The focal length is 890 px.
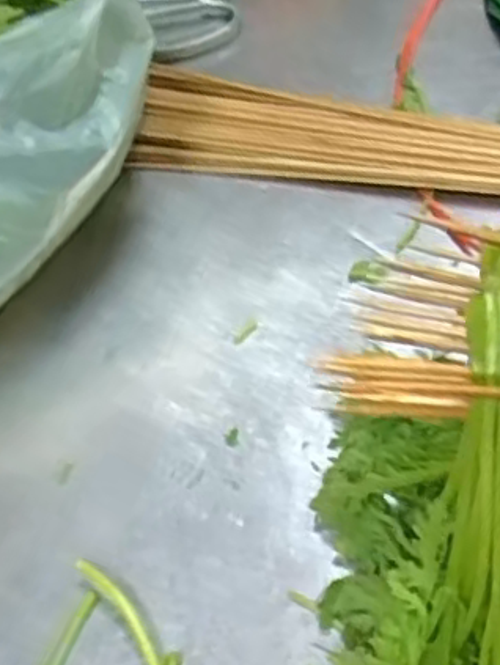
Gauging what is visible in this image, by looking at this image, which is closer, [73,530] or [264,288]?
[73,530]

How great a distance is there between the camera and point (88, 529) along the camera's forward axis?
0.450 meters

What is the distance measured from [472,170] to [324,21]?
0.585ft

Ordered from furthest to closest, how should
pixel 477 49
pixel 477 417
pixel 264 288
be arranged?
pixel 477 49 → pixel 264 288 → pixel 477 417

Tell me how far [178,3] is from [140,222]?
0.197 m

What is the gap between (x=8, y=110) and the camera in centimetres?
43.3

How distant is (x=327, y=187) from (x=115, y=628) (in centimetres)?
26.5

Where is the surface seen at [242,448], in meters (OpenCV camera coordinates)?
(-0.002, 0.057, 0.459)

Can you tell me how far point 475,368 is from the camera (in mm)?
225

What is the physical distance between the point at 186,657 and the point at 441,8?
1.458ft

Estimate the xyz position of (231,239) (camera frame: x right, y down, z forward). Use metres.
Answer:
(-0.010, -0.055, 0.527)

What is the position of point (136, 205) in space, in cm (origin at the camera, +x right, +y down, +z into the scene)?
(-6.9, -7.9, 56.2)

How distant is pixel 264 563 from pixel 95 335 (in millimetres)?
166

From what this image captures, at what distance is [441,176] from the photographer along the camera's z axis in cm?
51.1

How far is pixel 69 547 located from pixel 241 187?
8.89 inches

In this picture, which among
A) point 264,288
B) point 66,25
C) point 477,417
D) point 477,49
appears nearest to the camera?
point 477,417

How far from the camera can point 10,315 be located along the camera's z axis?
1.741 ft

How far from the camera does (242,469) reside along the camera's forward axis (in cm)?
45.4

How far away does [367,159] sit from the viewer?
1.717 ft

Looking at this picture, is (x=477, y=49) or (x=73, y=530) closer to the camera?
(x=73, y=530)

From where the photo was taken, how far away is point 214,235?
53.3 cm

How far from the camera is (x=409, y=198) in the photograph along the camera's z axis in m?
0.524
